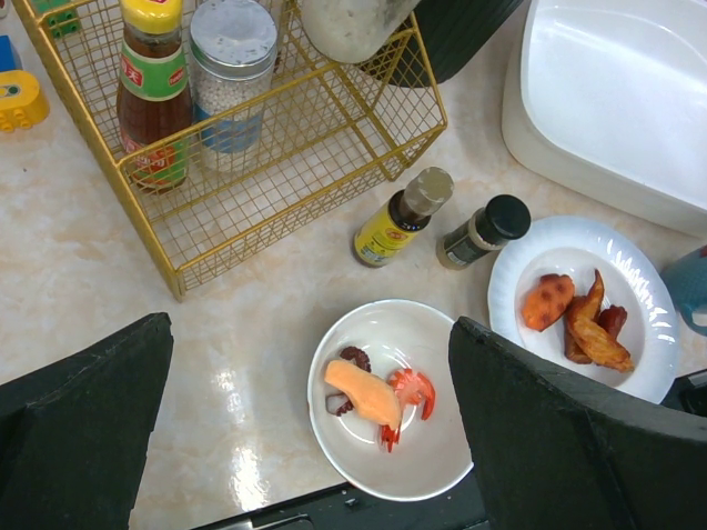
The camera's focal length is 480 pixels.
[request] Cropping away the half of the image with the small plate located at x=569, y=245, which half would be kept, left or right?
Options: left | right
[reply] left
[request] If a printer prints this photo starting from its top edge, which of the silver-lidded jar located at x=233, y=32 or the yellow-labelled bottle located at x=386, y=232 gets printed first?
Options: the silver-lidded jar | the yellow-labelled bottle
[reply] the silver-lidded jar
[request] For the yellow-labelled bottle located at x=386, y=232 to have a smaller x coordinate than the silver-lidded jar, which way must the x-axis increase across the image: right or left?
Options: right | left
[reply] left
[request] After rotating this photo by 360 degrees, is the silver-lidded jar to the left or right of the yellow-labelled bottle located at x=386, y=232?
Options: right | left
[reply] left
